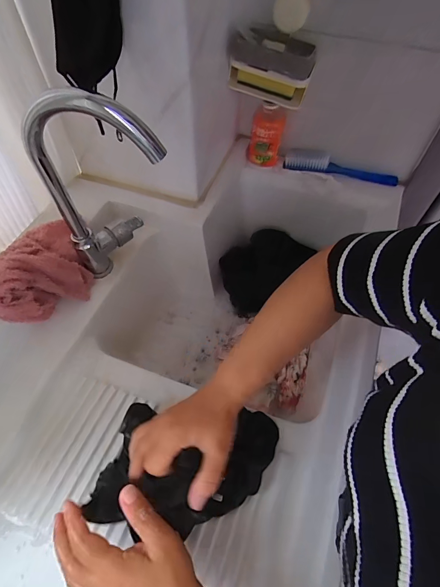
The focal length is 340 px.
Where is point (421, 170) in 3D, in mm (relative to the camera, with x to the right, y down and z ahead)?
(398, -242, 662)

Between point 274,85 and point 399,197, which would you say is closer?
point 274,85

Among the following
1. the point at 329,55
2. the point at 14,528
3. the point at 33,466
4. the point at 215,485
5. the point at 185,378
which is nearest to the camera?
the point at 215,485

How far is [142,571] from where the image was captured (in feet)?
0.942

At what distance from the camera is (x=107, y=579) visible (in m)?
0.288

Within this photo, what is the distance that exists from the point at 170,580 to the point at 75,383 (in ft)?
1.024

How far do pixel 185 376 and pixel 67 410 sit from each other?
9.39 inches

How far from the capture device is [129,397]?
1.650 ft

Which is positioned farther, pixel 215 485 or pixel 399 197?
pixel 399 197

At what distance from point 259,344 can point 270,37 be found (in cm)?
49.7

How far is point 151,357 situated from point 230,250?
11.59 inches

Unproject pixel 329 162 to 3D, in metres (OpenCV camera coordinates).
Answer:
(0.222, -0.267, 0.682)

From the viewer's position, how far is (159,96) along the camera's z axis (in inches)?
21.91

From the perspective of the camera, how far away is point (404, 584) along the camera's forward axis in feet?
0.689

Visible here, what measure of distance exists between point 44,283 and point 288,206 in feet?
1.615

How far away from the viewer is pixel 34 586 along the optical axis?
381mm

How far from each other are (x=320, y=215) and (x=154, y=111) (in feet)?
1.255

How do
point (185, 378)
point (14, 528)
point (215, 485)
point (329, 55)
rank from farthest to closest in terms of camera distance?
point (185, 378)
point (329, 55)
point (14, 528)
point (215, 485)

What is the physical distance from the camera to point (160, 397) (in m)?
0.494

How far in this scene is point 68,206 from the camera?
1.612ft

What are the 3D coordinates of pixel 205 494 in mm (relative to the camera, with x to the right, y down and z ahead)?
(-14, 196, 328)

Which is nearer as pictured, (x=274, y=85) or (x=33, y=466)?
(x=33, y=466)

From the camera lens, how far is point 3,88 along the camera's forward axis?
19.53 inches
